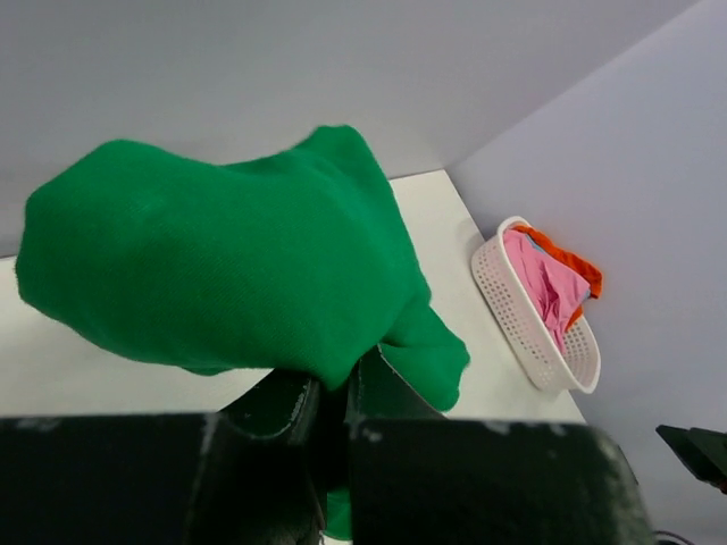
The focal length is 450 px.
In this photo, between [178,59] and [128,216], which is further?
[178,59]

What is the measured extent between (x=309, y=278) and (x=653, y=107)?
36.32 inches

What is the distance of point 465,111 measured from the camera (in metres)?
0.632

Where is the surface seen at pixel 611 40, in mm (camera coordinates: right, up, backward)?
(386, 366, -680)

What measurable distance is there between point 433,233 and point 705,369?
610 mm

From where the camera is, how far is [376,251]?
12.4 cm

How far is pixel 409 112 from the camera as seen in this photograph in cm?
51.5

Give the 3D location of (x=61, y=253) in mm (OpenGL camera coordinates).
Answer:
(-66, 5, -98)

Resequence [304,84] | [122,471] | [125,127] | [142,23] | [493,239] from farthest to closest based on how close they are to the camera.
[493,239], [304,84], [125,127], [142,23], [122,471]

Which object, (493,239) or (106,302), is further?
(493,239)

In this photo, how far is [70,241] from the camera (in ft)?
0.318

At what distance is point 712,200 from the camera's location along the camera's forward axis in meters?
0.788

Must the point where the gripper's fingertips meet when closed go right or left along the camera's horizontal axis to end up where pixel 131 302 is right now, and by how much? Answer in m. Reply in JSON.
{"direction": "left", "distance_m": 0.046}

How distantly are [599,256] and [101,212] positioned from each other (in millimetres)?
992

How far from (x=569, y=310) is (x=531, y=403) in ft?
0.738

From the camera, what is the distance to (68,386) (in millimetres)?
336

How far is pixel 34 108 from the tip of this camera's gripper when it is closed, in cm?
19.8

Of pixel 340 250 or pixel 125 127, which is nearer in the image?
pixel 340 250

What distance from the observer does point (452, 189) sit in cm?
96.4

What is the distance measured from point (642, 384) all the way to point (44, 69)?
1099mm

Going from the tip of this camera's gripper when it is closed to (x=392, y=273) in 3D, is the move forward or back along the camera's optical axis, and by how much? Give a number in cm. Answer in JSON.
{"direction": "back", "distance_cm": 2.0}

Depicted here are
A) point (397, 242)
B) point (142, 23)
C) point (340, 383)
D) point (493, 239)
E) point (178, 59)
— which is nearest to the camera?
point (340, 383)

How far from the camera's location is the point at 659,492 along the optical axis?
3.211ft

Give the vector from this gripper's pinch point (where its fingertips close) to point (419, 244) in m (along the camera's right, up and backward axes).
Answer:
(0.106, 0.074, -0.624)

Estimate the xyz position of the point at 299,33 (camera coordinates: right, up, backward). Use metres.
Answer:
(-0.038, 0.150, -0.272)

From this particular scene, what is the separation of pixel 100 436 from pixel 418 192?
84.4cm

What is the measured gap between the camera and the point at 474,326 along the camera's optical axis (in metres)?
0.791
